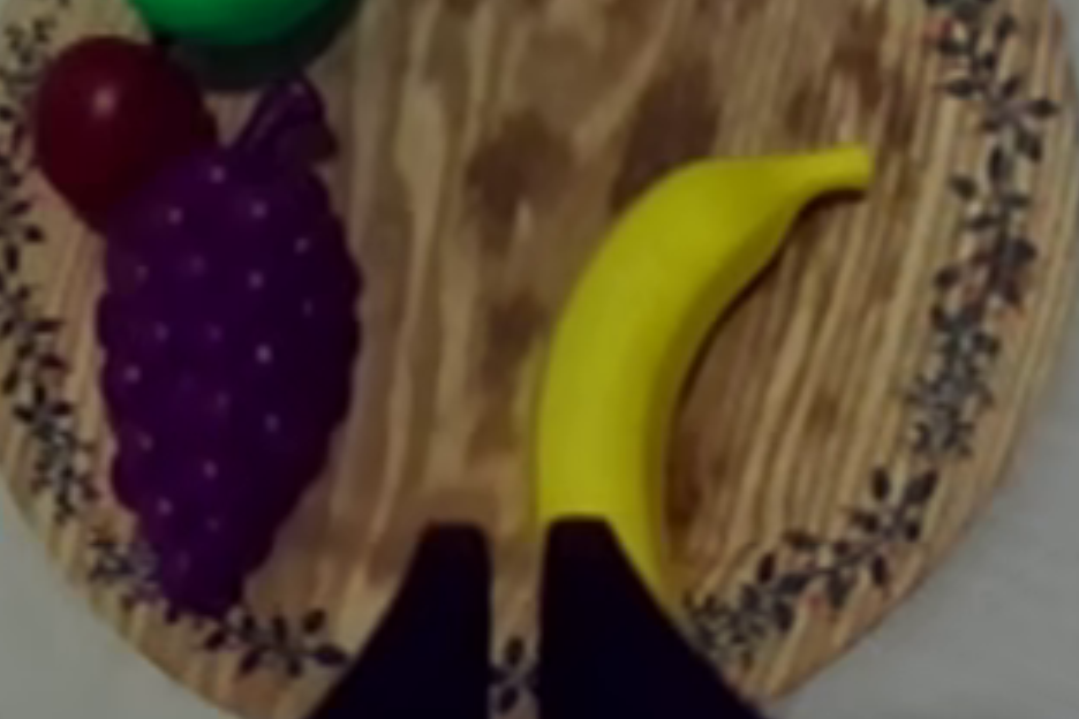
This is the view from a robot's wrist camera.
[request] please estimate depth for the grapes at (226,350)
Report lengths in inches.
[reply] 13.0 inches.
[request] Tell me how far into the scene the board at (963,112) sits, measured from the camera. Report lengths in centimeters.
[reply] 33.6 centimeters.
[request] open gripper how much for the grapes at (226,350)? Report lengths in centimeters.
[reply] 6.8 centimeters.
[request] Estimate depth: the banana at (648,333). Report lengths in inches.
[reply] 12.8 inches.
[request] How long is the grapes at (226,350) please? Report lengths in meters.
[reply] 0.127 meters.
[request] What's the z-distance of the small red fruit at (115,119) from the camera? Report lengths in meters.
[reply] 0.362 meters.
